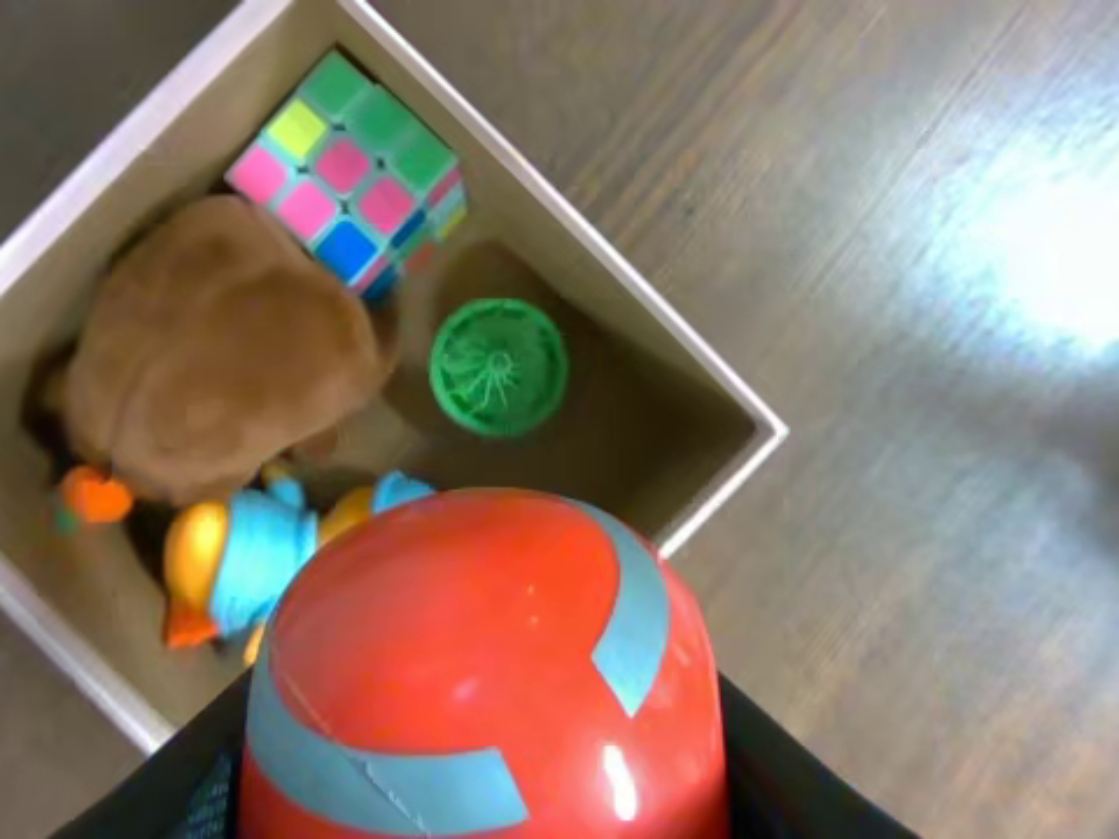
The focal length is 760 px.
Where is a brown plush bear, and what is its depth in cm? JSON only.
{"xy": [234, 350], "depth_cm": 22.6}
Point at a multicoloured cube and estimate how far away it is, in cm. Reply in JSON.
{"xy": [348, 166], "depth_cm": 24.8}
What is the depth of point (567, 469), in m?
0.300
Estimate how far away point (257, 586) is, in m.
0.253
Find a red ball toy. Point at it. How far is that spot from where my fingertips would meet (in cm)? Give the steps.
Where the fingertips would meet: at (480, 689), depth ≈ 9.5 cm
Red ball toy: at (481, 700), depth ≈ 6.4 cm
Ahead = object depth - fingertip depth = 6.4 - 9.5 = -3.1 cm
Right of the fingertips ≈ 0.0 cm
Down from the fingertips ≈ -1.0 cm
Straight-line distance = √(ahead² + right² + down²) = √((-3.1)² + 0.0² + (-1.0)²) = 3.3 cm
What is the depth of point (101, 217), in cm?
22.5
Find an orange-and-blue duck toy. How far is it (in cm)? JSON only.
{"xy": [243, 544], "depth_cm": 25.3}
